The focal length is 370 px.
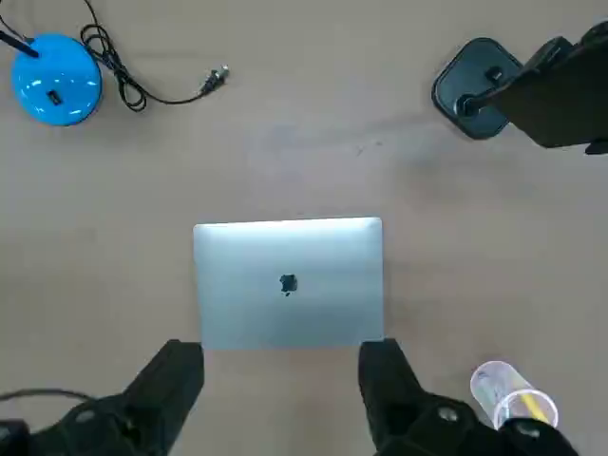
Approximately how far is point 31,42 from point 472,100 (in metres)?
0.68

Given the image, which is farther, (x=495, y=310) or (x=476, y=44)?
(x=495, y=310)

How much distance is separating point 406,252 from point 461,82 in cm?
27.1

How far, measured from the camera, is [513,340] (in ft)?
1.98

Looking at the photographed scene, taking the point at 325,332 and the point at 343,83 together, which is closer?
the point at 343,83

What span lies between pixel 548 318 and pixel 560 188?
21.3cm

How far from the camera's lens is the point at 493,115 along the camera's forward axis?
0.55 metres

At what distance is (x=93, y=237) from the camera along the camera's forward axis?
0.61 meters

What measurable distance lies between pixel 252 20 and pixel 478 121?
37.8cm

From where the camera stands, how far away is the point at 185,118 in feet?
1.91

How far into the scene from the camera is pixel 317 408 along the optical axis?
62.7 cm

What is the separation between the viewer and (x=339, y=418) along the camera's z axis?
628mm

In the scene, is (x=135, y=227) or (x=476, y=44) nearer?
(x=476, y=44)

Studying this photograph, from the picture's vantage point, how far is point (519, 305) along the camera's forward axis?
23.54 inches

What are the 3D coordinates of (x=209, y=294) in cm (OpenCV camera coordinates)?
(-16.1, 10.4, 60.7)

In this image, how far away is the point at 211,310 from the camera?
61.0 cm

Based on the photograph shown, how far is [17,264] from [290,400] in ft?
1.71

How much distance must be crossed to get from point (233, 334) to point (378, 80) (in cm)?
47.2

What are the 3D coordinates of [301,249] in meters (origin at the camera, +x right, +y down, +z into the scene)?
(-0.009, 0.028, 0.590)

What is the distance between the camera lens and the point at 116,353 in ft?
2.07

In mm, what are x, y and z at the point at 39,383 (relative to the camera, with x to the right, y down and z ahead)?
(-472, 268, 643)
